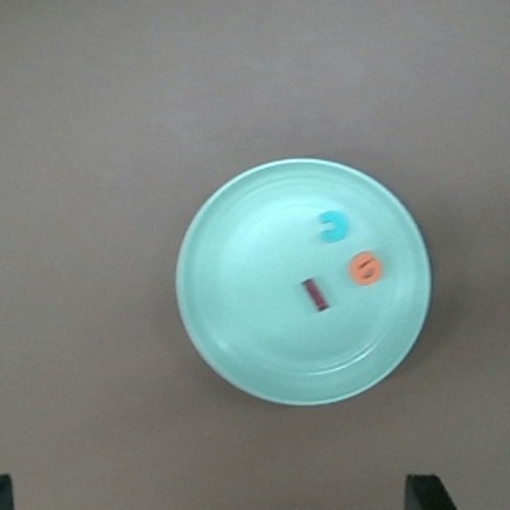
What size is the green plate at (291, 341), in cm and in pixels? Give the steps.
Actual size ≈ 19.8 cm
Edge pixels: (215, 193), (391, 370)
Size in pixels = √((391 - 215)² + (370 - 193)²) = 250 px
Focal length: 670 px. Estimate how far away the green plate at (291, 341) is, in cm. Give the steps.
Depth = focal length × actual size / size in pixels = 670 × 19.8 / 250 = 53.1 cm
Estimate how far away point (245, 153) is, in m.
0.537
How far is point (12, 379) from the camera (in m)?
0.581
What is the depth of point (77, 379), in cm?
57.6
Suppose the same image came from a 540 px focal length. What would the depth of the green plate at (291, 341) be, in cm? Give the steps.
Depth = focal length × actual size / size in pixels = 540 × 19.8 / 250 = 42.8 cm
